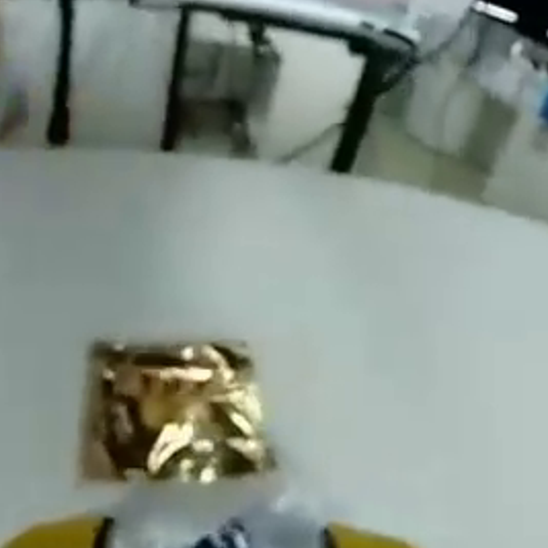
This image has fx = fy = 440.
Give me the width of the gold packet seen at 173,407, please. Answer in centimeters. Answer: 6.4
